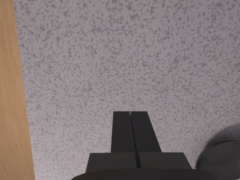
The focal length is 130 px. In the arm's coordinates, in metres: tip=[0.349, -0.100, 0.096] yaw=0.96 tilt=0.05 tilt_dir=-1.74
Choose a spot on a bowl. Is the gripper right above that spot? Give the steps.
Bowl: pixel (221, 159)
Where the gripper would land: (127, 79)
Gap right in the image ~ 0.197 m
Gap up in the image ~ -0.172 m
Image right, in the arm's axes = (cos(yaw), sin(yaw)) = (cos(0.96), sin(0.96)) = (0.574, 0.819)
Image up, in the arm's axes = (-sin(yaw), cos(yaw)) = (-0.819, 0.574)
Move = gap right * image right + gap up * image up = 0.197 * (0.574, 0.819) + (-0.172) * (-0.819, 0.574) = (0.254, 0.063) m
Goal = tip + move = (0.349, -0.100) + (0.254, 0.063) = (0.603, -0.037) m
Length of the move = sqrt(0.254**2 + 0.063**2) = 0.262 m
Lined up (within 0.02 m)? 0.262 >= 0.02, so no
